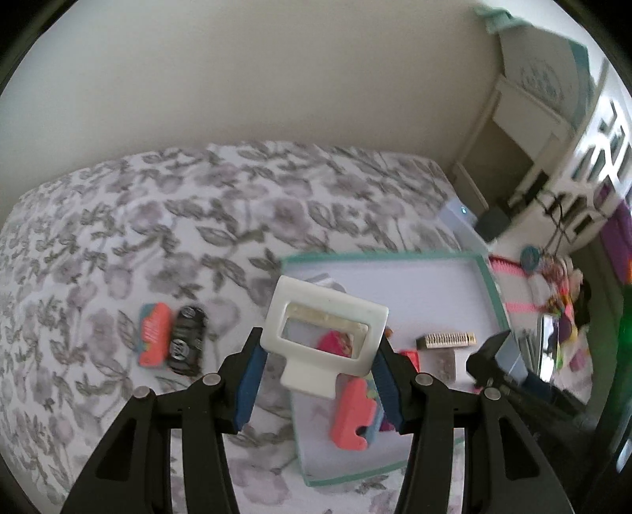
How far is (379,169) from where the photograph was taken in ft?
1.335

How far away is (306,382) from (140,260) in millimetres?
282

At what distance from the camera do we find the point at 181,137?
0.392 m

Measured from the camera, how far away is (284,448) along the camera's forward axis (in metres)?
0.185

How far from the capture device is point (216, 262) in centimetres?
27.4

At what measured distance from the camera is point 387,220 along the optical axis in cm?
33.7

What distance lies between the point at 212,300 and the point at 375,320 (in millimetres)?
204

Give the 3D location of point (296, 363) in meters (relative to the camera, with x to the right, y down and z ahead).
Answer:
(-0.008, 0.040, 0.102)

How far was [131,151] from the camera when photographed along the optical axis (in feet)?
1.238

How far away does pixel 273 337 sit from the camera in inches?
4.25

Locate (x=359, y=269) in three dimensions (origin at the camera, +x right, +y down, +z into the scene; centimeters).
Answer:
(5.3, -0.2, 28.9)

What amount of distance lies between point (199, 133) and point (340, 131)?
0.292 metres

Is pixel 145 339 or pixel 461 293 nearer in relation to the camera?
pixel 145 339

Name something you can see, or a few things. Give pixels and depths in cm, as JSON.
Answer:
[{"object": "teal-rimmed white tray", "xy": [488, 284], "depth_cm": 28.9}]

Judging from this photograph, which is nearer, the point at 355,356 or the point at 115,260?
the point at 355,356

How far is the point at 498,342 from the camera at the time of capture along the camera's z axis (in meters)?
0.138

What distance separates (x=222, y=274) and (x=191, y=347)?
0.095 meters
